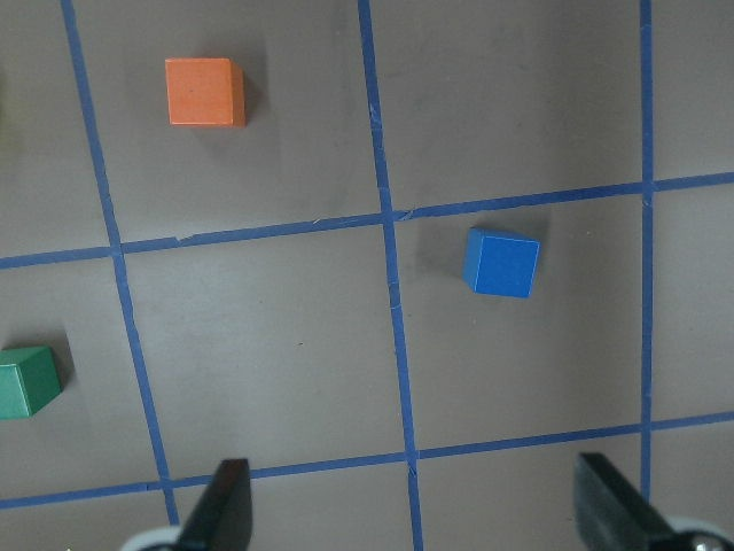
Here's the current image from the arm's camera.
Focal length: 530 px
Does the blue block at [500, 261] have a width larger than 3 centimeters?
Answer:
Yes.
